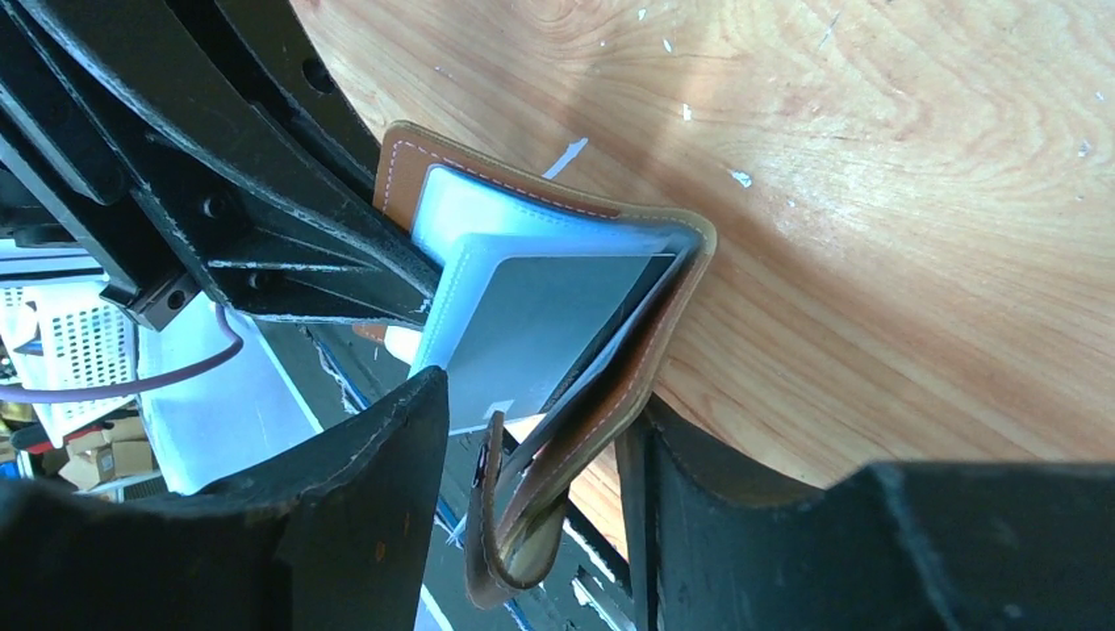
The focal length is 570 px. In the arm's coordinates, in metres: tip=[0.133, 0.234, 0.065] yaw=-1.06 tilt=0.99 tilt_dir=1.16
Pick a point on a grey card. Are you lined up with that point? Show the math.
Grey card: at (552, 330)
Spot straight below the gripper: (529, 380)
Error right in the picture ~ 0.011 m
Error up in the picture ~ 0.015 m
Picture right, in the arm's axes = (cos(yaw), sin(yaw)) = (cos(-1.06), sin(-1.06)) = (0.489, -0.872)
Picture up, in the arm's axes = (-sin(yaw), cos(yaw)) = (0.872, 0.489)
Move = error right * picture right + error up * picture up = 0.011 * (0.489, -0.872) + 0.015 * (0.872, 0.489) = (0.018, -0.002) m
Goal = tip + move = (0.133, 0.234) + (0.018, -0.002) = (0.151, 0.232) m
Distance to move = sqrt(0.018**2 + (-0.002)**2) = 0.018 m
Lined up (within 0.02 m)? 0.018 < 0.02, so yes
